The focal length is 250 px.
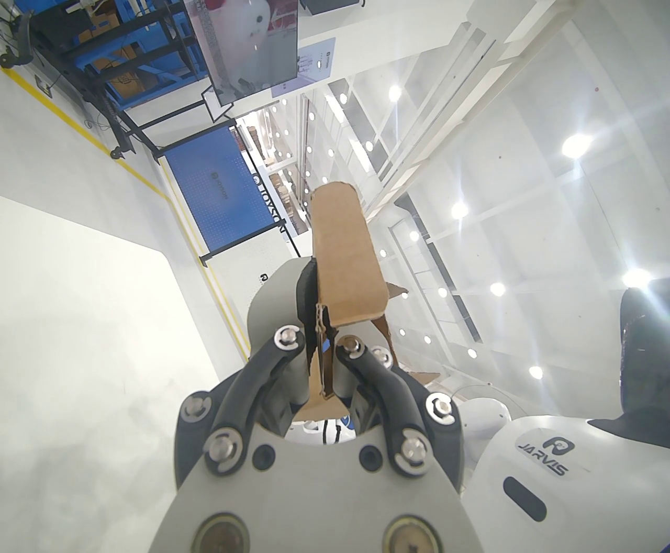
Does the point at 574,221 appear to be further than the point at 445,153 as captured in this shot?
No

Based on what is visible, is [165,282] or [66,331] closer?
[66,331]

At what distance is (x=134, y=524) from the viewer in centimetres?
27.4

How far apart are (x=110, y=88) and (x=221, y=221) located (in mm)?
1607

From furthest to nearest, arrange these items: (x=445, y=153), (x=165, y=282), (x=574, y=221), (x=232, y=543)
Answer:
(x=445, y=153) > (x=574, y=221) > (x=165, y=282) > (x=232, y=543)

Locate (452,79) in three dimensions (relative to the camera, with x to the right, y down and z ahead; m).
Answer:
(1.792, -2.726, 3.220)

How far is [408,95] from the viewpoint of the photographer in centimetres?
395.1

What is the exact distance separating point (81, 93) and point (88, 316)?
246.5 centimetres

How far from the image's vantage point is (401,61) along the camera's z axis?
3.651 metres

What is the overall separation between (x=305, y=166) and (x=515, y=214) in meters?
4.768

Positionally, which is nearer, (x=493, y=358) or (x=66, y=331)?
(x=66, y=331)

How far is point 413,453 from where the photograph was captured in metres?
0.057

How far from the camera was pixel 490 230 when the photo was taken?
13.753ft

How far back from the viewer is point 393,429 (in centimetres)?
6.4

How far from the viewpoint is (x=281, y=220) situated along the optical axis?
3187 millimetres

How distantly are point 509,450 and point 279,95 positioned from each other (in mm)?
3968

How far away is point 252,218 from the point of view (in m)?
3.172

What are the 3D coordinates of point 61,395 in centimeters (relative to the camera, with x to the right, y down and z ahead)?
(-30.1, 13.3, 26.7)

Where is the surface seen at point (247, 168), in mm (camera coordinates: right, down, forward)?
(-948, -1456, 3219)

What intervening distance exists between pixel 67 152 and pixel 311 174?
5695mm

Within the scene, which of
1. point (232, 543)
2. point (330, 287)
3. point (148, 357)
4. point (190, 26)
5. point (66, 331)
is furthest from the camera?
point (190, 26)

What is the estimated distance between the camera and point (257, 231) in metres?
3.146

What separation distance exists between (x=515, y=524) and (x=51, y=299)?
25.45 inches
